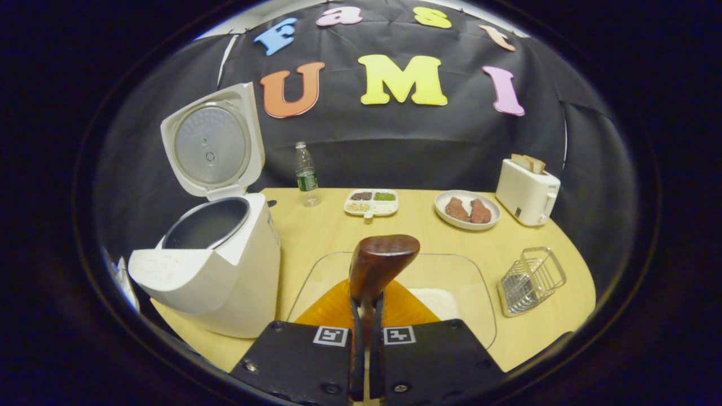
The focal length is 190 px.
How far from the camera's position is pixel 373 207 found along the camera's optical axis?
0.509 m

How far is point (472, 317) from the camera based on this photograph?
0.598 ft

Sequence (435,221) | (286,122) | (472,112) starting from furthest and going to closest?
(286,122), (472,112), (435,221)

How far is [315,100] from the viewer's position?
0.599 meters

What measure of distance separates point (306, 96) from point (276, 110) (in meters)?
0.146

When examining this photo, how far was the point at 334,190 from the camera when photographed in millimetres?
670

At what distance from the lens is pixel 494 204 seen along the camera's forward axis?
434 mm

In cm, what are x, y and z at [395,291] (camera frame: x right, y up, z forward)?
(2.3, -6.7, 11.1)

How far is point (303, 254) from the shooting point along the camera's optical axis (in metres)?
0.356

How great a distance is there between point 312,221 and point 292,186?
1.296 feet

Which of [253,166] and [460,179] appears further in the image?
[460,179]

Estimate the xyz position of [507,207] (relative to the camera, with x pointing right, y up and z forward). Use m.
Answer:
(0.450, -0.005, 0.429)

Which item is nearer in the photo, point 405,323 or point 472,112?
point 405,323

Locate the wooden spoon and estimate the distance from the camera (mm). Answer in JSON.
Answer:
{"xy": [379, 264], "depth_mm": 76}

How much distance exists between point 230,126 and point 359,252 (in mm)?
323

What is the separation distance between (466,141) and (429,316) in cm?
74.0

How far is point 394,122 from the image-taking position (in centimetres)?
62.0

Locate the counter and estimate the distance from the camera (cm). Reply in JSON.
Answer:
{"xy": [316, 232], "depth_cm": 43.3}

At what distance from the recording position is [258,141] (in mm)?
253
